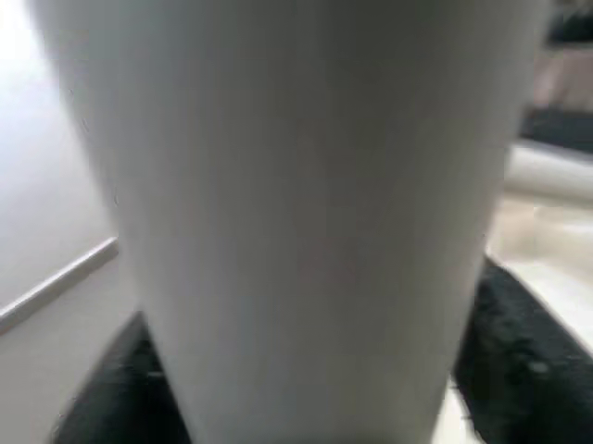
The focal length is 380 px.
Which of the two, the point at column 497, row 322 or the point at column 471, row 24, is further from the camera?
The point at column 497, row 322
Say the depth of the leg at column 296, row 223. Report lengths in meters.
0.047 metres
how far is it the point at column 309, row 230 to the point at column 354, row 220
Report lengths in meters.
0.006 metres
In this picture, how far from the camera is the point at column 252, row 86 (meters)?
0.041 metres
